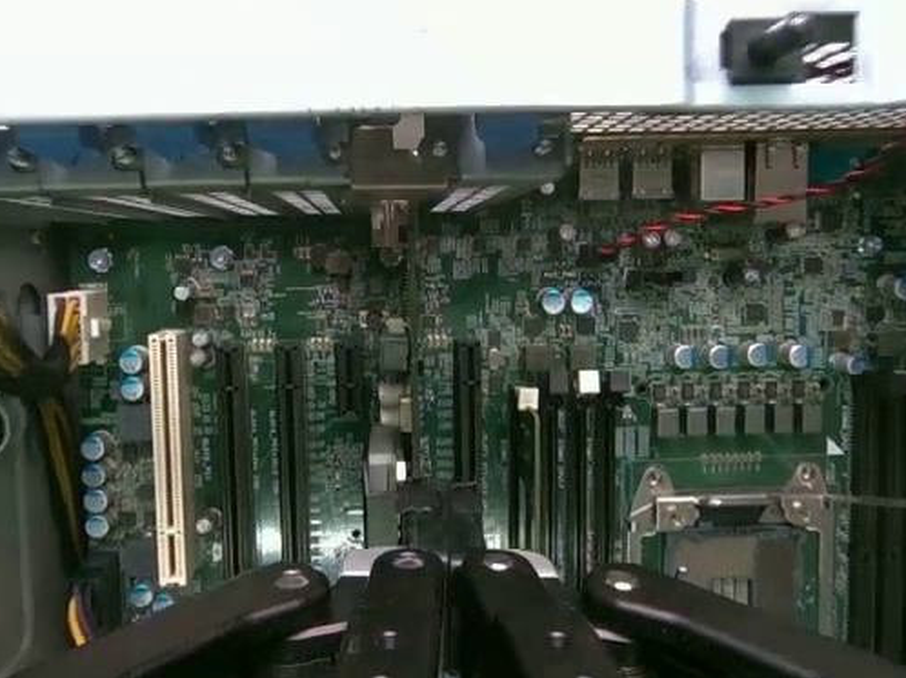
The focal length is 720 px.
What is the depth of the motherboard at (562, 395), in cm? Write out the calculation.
Real span ≈ 27.6 cm
Edges: (82, 383), (853, 403)
Span in pixels = √((853 − 82)² + (403 − 383)²) = 771 px
Depth = focal length × real span ÷ span in pixels = 720 × 27.6 ÷ 771 = 25.8 cm
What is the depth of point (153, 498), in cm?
25.1
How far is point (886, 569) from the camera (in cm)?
25.9
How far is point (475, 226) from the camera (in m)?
0.251
